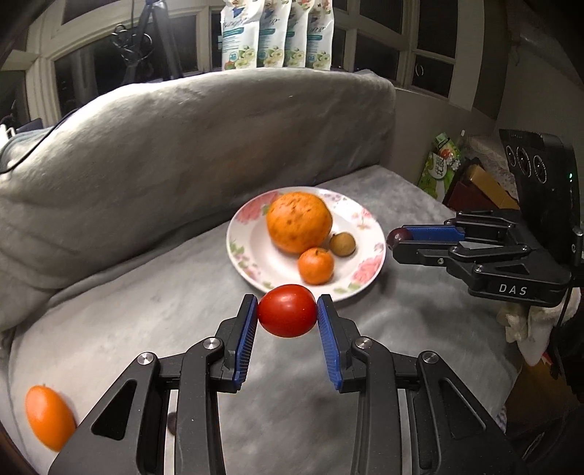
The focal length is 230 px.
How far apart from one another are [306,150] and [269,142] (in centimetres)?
7.4

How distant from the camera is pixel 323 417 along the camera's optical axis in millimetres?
138

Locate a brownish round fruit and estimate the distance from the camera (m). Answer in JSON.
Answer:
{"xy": [342, 244], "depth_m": 0.246}

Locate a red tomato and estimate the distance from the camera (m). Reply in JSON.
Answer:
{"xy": [287, 311], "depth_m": 0.108}

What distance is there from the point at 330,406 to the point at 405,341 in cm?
9.5

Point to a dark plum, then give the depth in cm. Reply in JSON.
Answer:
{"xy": [394, 235], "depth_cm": 16.6}

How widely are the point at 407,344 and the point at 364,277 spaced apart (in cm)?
8.3

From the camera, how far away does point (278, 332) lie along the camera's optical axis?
0.111 m

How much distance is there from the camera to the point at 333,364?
2.94 inches

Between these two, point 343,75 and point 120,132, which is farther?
point 343,75

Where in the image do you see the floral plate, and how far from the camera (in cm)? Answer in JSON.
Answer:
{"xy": [369, 270], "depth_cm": 21.7}

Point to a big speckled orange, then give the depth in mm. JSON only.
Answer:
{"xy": [298, 222], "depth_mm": 224}

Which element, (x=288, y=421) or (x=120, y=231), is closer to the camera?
(x=288, y=421)

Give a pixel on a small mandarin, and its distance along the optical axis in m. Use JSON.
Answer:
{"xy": [316, 265], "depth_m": 0.214}

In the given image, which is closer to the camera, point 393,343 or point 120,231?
point 393,343

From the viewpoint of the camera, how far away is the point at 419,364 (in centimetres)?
6.2

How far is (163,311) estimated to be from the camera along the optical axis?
20.2 centimetres

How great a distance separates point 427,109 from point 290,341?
2.180ft

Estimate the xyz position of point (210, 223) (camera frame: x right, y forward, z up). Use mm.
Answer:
(-104, 289, 27)

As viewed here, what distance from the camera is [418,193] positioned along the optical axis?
371 millimetres

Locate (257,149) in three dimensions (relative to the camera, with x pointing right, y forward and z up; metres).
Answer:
(-0.038, 0.261, 0.116)

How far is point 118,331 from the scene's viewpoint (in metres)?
0.177

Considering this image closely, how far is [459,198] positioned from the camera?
60.5 centimetres
